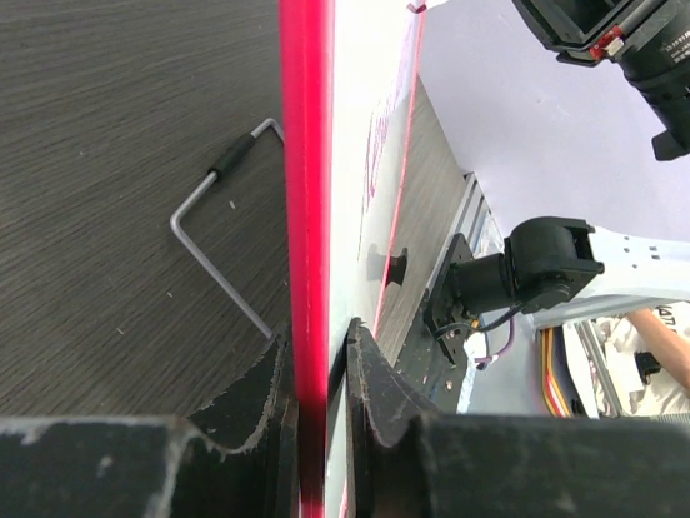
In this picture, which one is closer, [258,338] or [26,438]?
[26,438]

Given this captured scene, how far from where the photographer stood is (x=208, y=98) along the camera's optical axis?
321 mm

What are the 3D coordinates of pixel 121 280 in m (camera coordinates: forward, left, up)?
(0.228, 0.106, -0.010)

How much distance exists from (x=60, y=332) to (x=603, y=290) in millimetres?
491

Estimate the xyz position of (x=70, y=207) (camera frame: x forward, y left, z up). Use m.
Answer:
(0.218, 0.124, 0.023)

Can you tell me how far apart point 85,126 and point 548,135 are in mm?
693

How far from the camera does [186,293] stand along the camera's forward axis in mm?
259

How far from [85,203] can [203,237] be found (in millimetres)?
69

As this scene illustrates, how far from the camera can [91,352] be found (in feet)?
0.676

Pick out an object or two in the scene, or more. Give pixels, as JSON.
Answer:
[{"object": "metal stand wire", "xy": [191, 200]}]

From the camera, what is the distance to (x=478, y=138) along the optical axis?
79.1 cm

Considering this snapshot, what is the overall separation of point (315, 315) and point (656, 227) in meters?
0.861

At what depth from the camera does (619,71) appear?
0.696 meters

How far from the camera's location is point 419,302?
501 millimetres

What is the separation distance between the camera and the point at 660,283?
49.6 cm

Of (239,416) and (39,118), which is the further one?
(39,118)

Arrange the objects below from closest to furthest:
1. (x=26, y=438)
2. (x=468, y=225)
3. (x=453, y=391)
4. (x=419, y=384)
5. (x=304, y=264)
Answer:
1. (x=26, y=438)
2. (x=304, y=264)
3. (x=419, y=384)
4. (x=453, y=391)
5. (x=468, y=225)

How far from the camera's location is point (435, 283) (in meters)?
0.546
